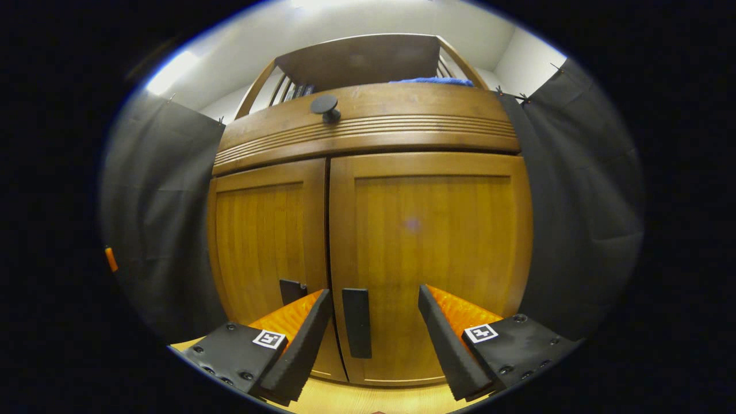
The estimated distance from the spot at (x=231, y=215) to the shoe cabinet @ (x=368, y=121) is 30 cm.
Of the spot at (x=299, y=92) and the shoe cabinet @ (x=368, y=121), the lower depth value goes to the shoe cabinet @ (x=368, y=121).
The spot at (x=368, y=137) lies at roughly 24 cm from the camera.
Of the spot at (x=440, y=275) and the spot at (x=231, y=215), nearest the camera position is the spot at (x=440, y=275).
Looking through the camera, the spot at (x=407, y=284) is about 21 cm away.
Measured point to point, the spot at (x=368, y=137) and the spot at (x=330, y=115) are 7 cm apart.
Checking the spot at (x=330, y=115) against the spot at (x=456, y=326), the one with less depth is the spot at (x=456, y=326).
